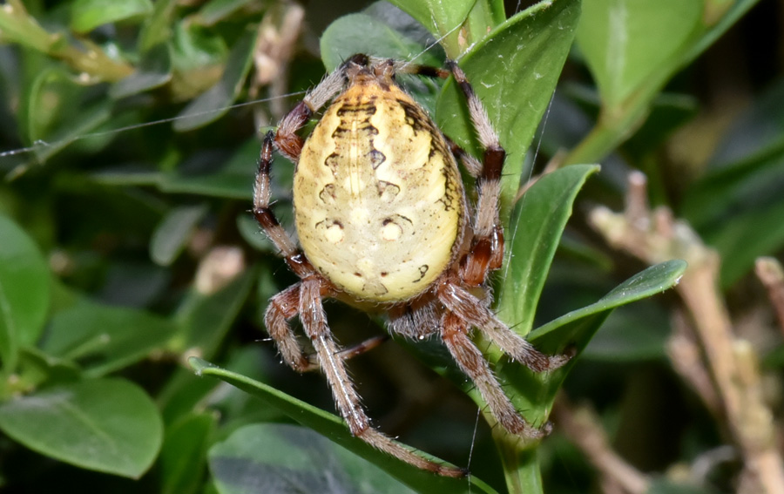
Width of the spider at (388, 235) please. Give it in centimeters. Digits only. 1.3
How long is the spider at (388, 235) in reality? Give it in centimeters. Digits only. 2.6
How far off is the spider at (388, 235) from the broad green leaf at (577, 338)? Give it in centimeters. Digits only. 1.3
